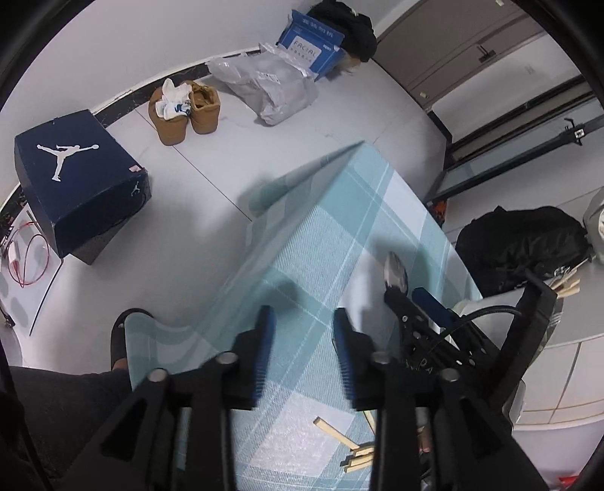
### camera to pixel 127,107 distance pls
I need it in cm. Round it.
47 cm

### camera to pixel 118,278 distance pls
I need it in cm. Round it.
43 cm

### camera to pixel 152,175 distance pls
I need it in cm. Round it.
51 cm

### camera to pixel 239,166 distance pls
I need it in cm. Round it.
64 cm

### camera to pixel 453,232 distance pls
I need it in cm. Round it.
89 cm

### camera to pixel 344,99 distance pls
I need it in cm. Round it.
103 cm

